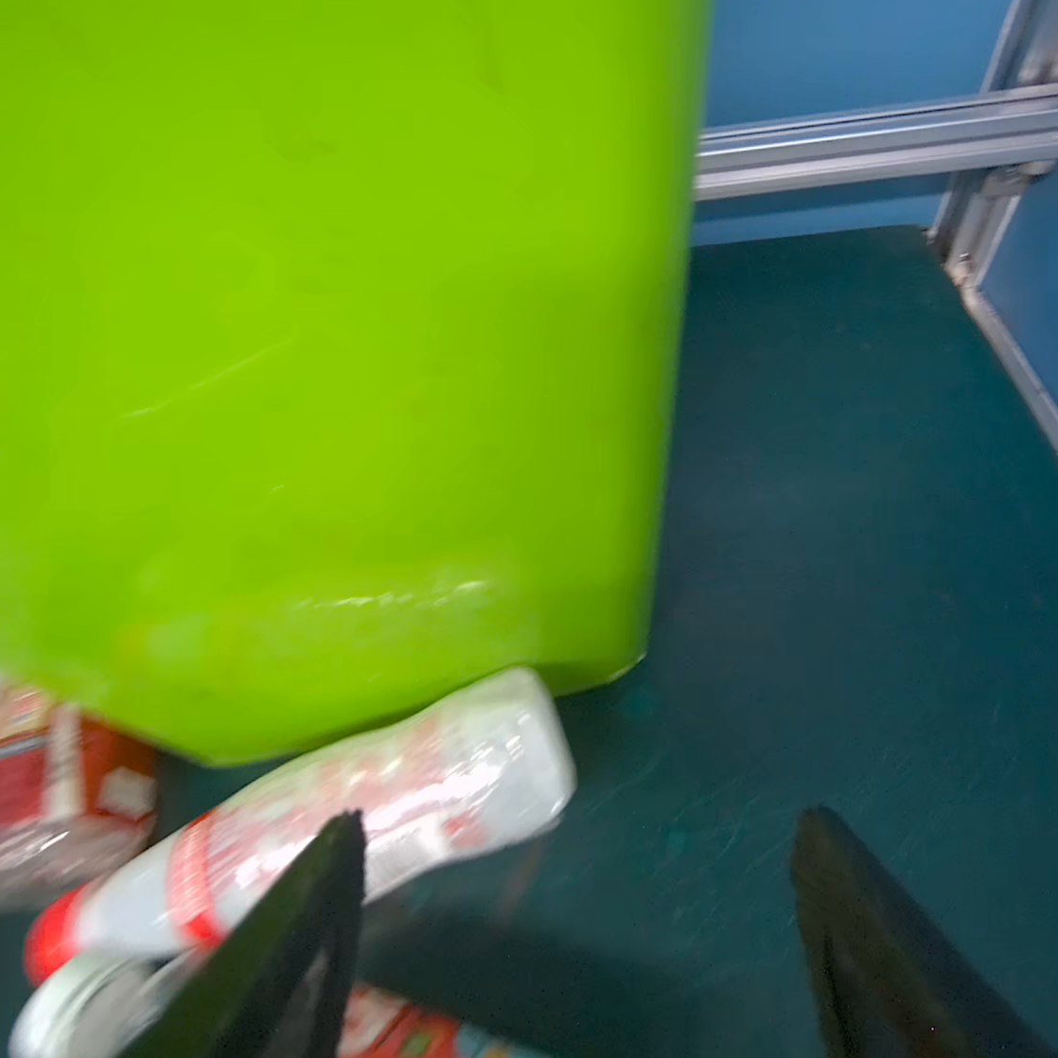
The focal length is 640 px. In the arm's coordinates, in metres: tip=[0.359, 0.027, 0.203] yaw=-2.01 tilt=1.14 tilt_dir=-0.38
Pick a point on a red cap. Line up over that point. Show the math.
Red cap: at (49, 949)
Going straight down, the gripper lands at: (621, 956)
Offset right in the picture ≈ -0.211 m
Offset up in the picture ≈ 0.002 m
Picture right, in the arm's axes = (cos(yaw), sin(yaw)) = (cos(-2.01), sin(-2.01)) = (-0.425, -0.905)
Picture up, in the arm's axes = (-sin(yaw), cos(yaw)) = (0.905, -0.425)
Move = offset right * picture right + offset up * picture up = -0.211 * (-0.425, -0.905) + 0.002 * (0.905, -0.425) = (0.091, 0.190) m
Target = tip + move = (0.359, 0.027) + (0.091, 0.190) = (0.450, 0.217) m
Distance to move = sqrt(0.091^2 + 0.190^2) = 0.211 m
Lined up to begin with (within 0.02 m)? 0.211 >= 0.02, so no
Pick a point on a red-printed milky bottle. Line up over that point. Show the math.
Red-printed milky bottle: at (460, 780)
Going straight down, the gripper lands at: (621, 956)
Offset right in the picture ≈ -0.051 m
Offset up in the picture ≈ 0.045 m
Picture right, in the arm's axes = (cos(yaw), sin(yaw)) = (cos(-2.01), sin(-2.01)) = (-0.425, -0.905)
Picture up, in the arm's axes = (-sin(yaw), cos(yaw)) = (0.905, -0.425)
Move = offset right * picture right + offset up * picture up = -0.051 * (-0.425, -0.905) + 0.045 * (0.905, -0.425) = (0.062, 0.027) m
Target = tip + move = (0.359, 0.027) + (0.062, 0.027) = (0.421, 0.054) m
Distance to move = sqrt(0.062^2 + 0.027^2) = 0.068 m
Lined up to begin with (within 0.02 m)? 0.068 >= 0.02, so no
